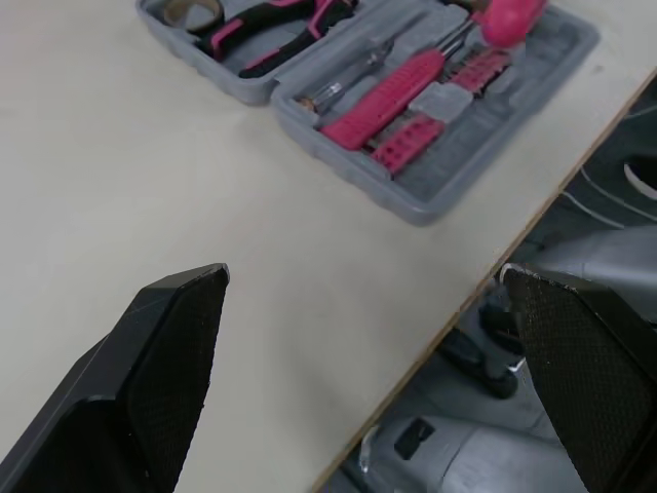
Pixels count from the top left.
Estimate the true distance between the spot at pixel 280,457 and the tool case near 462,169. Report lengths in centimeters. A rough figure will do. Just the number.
16
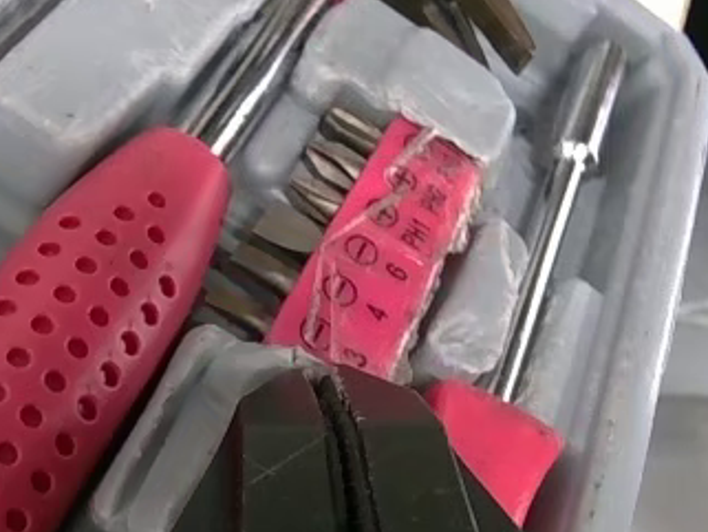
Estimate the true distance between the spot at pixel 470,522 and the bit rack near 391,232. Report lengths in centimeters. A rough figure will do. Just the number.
6
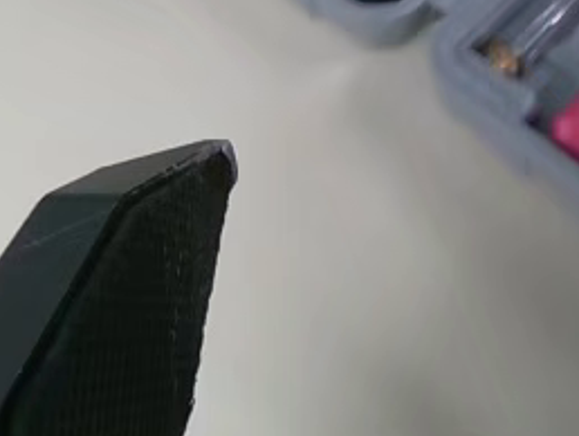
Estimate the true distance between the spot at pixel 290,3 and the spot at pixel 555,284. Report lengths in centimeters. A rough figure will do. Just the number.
11
